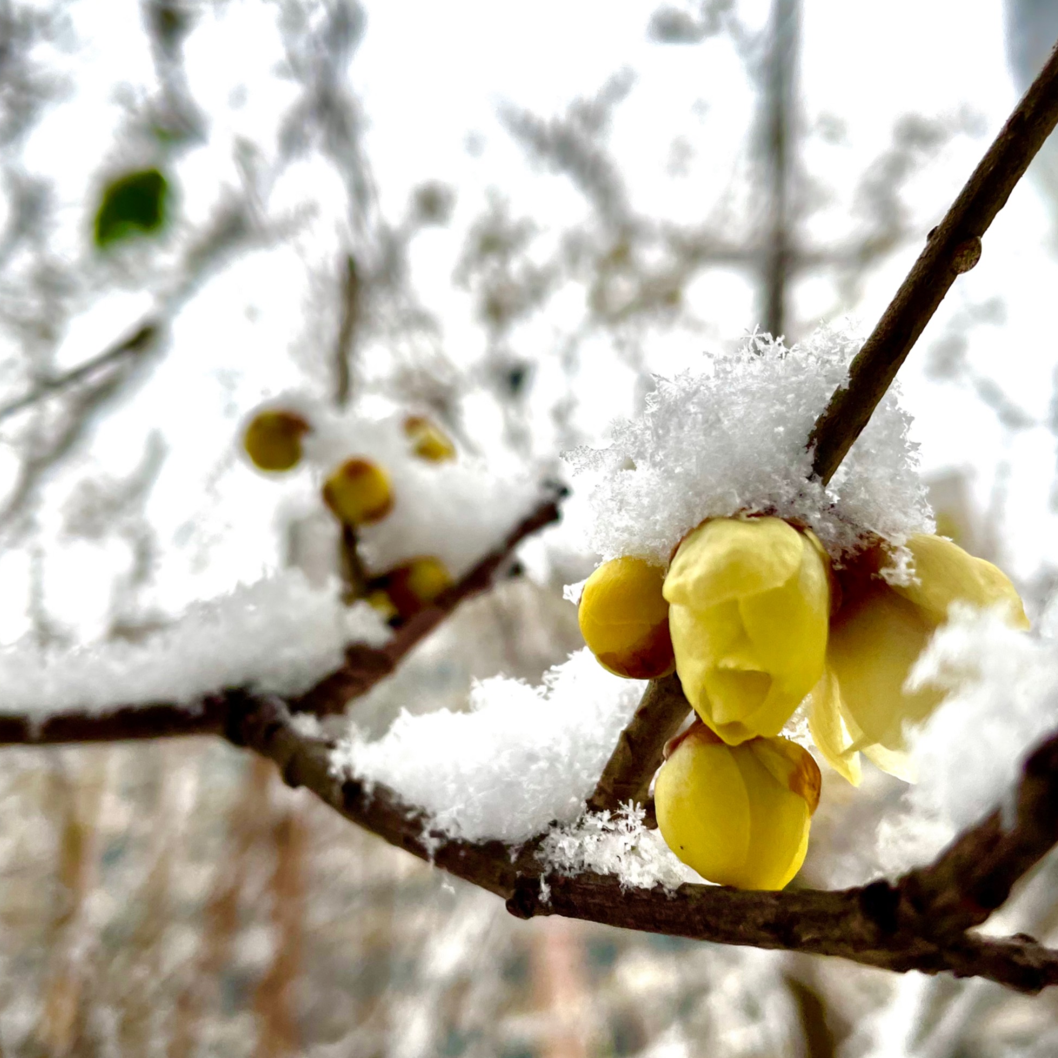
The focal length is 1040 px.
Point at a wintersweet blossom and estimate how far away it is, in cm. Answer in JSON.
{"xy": [893, 650], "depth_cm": 6.6}
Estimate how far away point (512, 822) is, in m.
0.076
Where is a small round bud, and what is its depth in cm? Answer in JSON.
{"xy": [737, 806], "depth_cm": 6.7}
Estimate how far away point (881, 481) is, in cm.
6.9
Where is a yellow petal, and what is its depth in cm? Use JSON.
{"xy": [879, 664], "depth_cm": 6.7}
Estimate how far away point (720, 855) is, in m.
0.066
